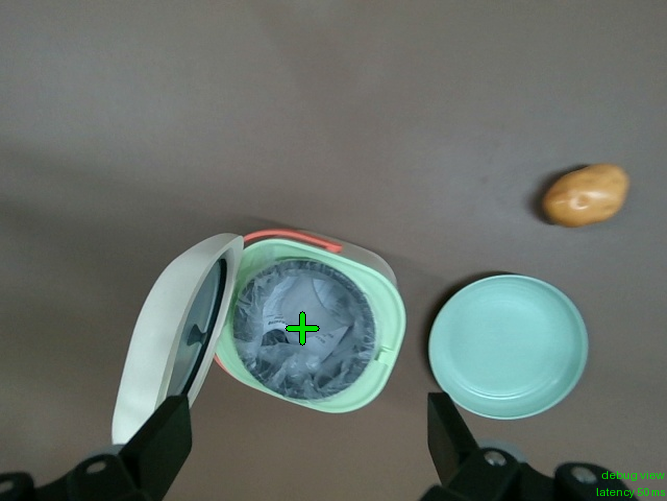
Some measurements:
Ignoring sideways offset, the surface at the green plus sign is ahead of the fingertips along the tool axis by 22.2 centimetres.
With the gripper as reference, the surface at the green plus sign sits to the left.
